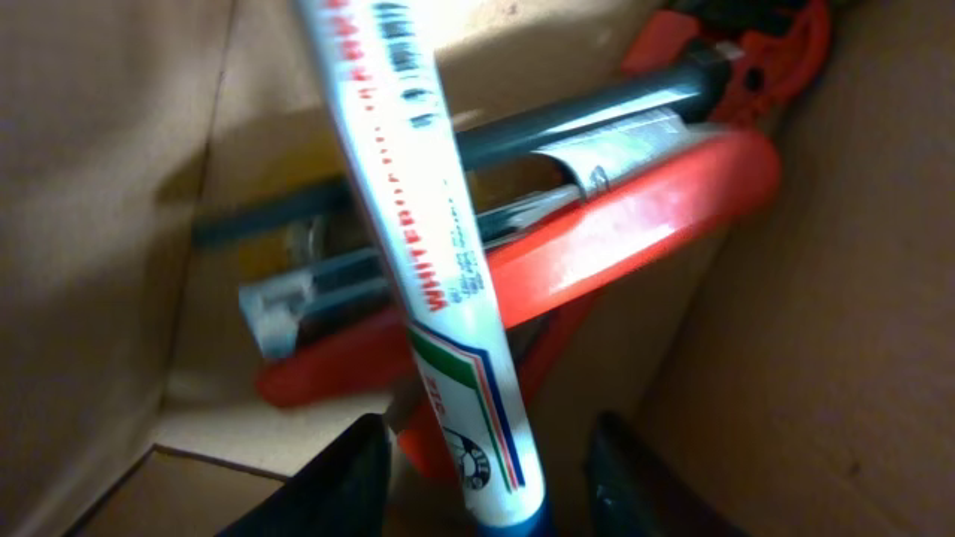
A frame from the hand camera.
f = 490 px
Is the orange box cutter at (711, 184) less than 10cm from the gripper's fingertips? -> yes
